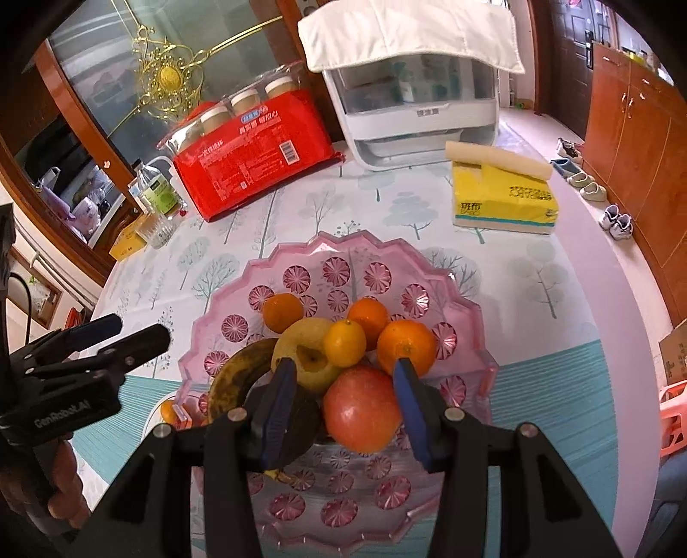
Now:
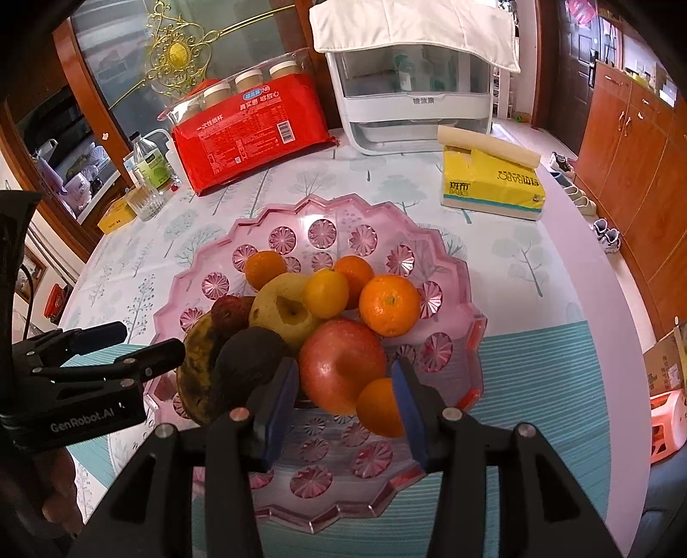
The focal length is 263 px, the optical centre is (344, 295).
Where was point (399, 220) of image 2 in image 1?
[412, 258]
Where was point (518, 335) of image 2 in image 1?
[531, 361]
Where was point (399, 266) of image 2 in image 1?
[414, 304]
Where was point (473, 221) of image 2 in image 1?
[486, 240]
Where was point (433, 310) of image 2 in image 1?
[448, 351]
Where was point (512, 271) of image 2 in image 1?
[527, 294]
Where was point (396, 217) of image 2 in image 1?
[408, 255]
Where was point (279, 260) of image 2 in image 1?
[296, 303]
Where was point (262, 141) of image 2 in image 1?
[266, 164]
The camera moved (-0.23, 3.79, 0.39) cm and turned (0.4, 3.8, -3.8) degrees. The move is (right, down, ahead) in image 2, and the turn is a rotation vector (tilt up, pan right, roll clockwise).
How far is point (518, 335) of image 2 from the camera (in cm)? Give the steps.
In image 1: (531, 361)
Lens distortion: too large to triangulate
Estimated depth: about 20.3 cm
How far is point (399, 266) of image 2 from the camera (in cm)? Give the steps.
In image 1: (414, 304)
Lens distortion: small
Corrected for the turn = (414, 304) rotated by (-0.4, -3.8, 3.8) degrees = (395, 310)
Disparity in y = 310 - 266 = 44 px
Pixels from centre = 310 - 295 = 15 px
Depth = (focal length * move down - pixels from centre * move ahead) / disparity = (263 * 3.79 - 15 * 0.39) / 44 = (996.77 - 5.85) / 44 = 990.92 / 44 = 22.5 cm
